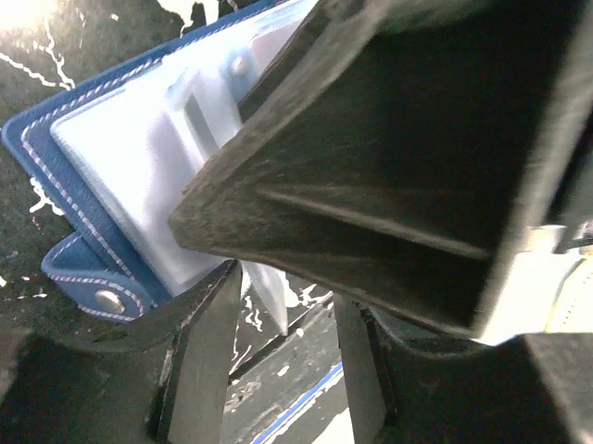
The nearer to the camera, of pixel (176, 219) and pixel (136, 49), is pixel (176, 219).
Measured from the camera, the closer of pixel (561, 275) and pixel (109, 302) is pixel (109, 302).
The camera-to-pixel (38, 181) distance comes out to 11.4cm.
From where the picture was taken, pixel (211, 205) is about 8.7cm away.
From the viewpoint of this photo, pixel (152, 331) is 7.7cm away.
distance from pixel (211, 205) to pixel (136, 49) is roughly 6.9cm
